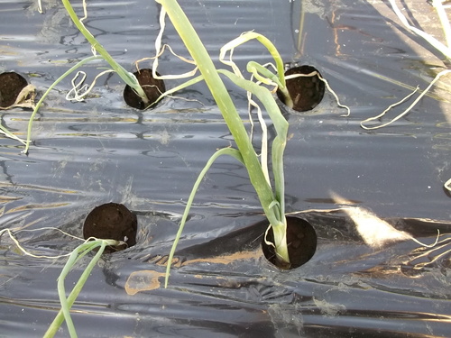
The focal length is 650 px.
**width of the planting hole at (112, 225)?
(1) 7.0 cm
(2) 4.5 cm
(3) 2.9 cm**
(2) 4.5 cm

